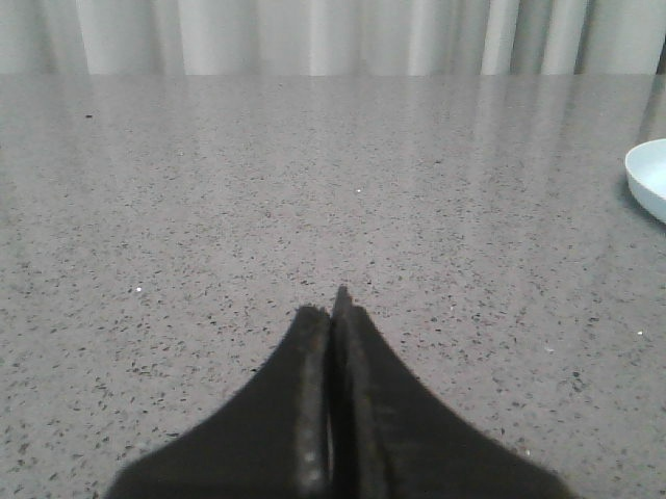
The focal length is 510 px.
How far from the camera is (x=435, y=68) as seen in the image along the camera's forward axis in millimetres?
718

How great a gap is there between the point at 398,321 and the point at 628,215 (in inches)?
7.45

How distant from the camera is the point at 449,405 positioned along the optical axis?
18.8 centimetres

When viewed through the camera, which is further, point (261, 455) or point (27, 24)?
point (27, 24)

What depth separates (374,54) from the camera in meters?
0.72

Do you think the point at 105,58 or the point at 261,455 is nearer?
the point at 261,455

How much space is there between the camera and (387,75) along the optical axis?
2.373 feet

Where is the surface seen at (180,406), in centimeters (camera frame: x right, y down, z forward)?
(-5.6, 6.6, 18.8)

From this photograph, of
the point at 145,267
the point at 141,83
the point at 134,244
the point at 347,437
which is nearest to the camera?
the point at 347,437

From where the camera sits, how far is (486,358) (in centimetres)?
21.1

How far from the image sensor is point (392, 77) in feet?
2.34

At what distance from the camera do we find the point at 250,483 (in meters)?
0.06

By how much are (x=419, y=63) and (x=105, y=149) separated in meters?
0.44

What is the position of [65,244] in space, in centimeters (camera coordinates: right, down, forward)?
(-15.4, 1.1, 29.4)

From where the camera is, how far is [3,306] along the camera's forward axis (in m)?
0.24

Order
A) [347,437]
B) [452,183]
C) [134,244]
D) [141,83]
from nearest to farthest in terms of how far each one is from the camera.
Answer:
[347,437] → [134,244] → [452,183] → [141,83]

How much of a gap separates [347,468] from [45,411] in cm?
15.3

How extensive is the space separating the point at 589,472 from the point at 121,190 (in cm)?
32.2

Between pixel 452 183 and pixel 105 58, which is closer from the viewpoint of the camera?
pixel 452 183

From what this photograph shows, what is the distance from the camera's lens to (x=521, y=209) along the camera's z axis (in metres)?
0.33

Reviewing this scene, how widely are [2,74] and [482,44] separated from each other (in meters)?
0.67

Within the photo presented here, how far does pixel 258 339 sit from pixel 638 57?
0.72m

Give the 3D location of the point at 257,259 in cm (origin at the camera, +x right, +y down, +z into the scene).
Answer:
(-4.2, 1.8, 28.0)
